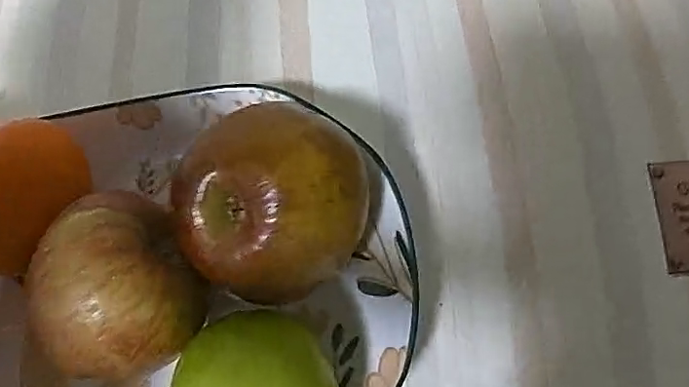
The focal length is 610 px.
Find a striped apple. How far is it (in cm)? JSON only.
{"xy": [114, 286], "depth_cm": 17.2}
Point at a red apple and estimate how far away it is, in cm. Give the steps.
Position in the image: (270, 198)
Edge pixels: (223, 288), (317, 118)
Apparent size = √((317 − 223)² + (288 − 118)²) = 194 px
Physical size ≈ 5.8 cm
Depth = focal length × physical size / apparent size = 610 × 5.8 / 194 = 18.2 cm
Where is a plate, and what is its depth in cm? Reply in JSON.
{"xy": [382, 188], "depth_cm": 20.5}
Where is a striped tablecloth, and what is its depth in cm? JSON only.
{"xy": [548, 71], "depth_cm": 23.7}
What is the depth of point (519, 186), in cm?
22.7
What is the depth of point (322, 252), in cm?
17.8
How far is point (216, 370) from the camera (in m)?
0.168
